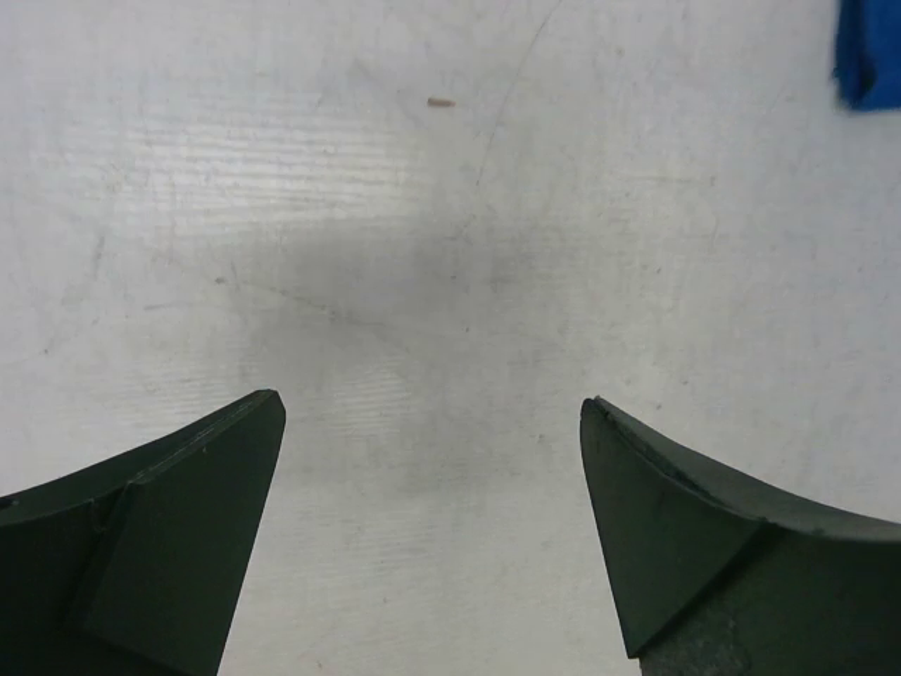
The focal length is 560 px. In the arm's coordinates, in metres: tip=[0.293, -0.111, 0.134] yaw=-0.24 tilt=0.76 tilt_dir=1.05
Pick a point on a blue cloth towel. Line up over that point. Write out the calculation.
Blue cloth towel: pixel (867, 42)
Where the gripper would land: (377, 341)
Gap right in the picture ≈ 0.248 m
Gap up in the picture ≈ 0.148 m
Picture right, in the arm's axes = (cos(yaw), sin(yaw)) = (cos(-0.24), sin(-0.24)) = (0.971, -0.238)
Picture up, in the arm's axes = (-sin(yaw), cos(yaw)) = (0.238, 0.971)
Move = gap right × picture right + gap up × picture up = 0.248 × (0.971, -0.238) + 0.148 × (0.238, 0.971) = (0.276, 0.085) m
New position = tip + move = (0.293, -0.111) + (0.276, 0.085) = (0.569, -0.026) m
Length of the move = √(0.276² + 0.085²) = 0.289 m
Already lined up (within 0.02 m)? 0.289 ≥ 0.02, so no
